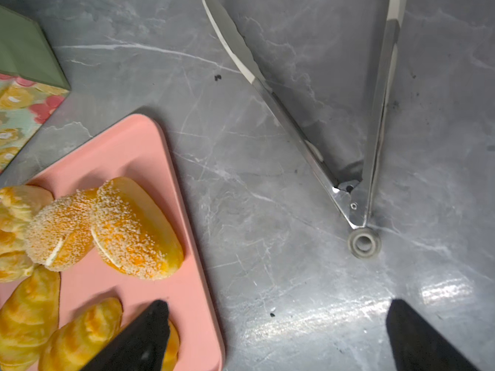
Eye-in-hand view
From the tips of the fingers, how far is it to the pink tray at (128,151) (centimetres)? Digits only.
26.1
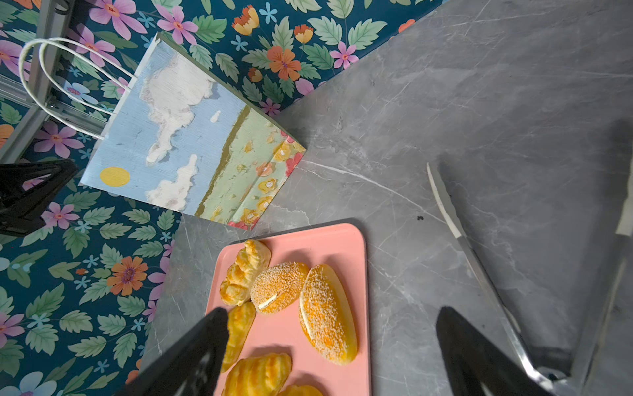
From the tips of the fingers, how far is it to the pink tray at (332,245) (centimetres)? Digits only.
25.1
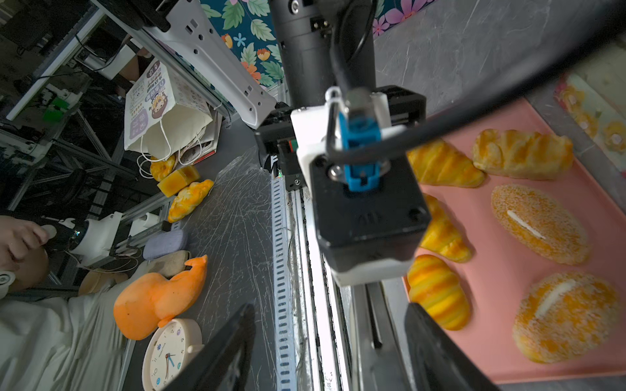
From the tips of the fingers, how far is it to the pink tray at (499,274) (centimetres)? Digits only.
31.4
